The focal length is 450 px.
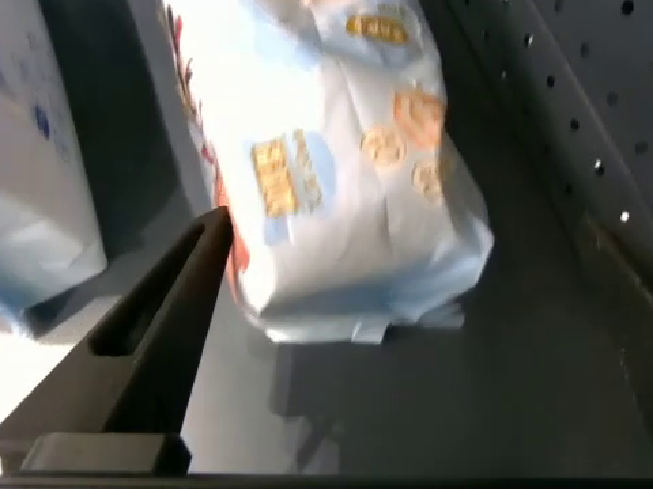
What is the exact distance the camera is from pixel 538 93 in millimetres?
231

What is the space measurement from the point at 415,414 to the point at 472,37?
217 mm

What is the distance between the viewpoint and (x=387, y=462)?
19.1 centimetres

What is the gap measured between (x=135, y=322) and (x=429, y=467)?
6.19 inches

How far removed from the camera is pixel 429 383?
0.20m

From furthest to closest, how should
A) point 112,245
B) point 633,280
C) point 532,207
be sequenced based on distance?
point 532,207 > point 112,245 > point 633,280

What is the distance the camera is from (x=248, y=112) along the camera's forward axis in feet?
0.37

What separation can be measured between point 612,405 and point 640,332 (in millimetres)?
161

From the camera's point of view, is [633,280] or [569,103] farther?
[569,103]

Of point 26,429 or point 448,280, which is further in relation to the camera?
point 448,280

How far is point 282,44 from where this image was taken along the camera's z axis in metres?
0.12

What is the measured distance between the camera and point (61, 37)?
22.3 cm

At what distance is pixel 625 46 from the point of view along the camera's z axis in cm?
18.2

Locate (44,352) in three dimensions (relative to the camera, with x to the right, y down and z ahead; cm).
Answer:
(-10.8, 4.2, 18.2)

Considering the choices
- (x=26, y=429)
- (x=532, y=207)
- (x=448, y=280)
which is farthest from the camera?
(x=532, y=207)

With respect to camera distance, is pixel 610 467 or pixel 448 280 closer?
pixel 448 280

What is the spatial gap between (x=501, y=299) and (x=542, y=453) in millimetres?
74

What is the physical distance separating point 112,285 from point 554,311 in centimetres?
20.8

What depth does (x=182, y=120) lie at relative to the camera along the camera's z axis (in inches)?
8.41

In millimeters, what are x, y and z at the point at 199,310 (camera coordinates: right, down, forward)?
(-28, 15, 103)

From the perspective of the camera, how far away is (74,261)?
0.17 m

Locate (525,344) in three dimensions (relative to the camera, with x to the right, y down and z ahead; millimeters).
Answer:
(99, 50, 216)

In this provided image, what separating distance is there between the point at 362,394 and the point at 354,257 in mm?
111
